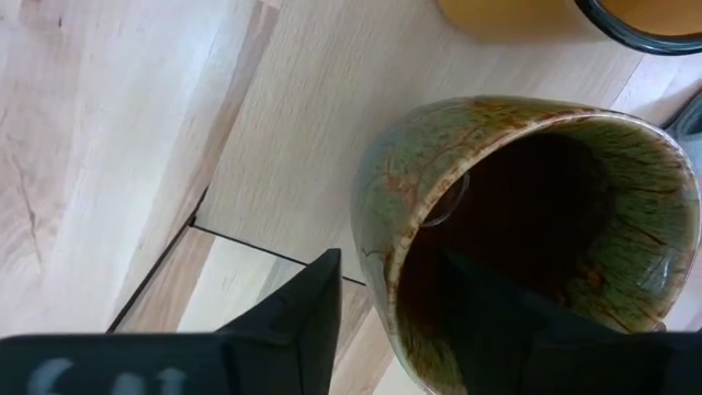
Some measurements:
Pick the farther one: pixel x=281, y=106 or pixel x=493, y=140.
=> Pixel x=281, y=106.
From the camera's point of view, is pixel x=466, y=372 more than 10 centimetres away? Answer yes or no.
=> No.
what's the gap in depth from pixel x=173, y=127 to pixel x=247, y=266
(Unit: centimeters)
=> 3.8 centimetres.
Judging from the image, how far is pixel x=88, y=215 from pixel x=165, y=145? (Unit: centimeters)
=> 6.5 centimetres.
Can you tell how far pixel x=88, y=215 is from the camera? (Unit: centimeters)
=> 21.5 centimetres.
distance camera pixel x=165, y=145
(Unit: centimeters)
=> 21.2 centimetres.
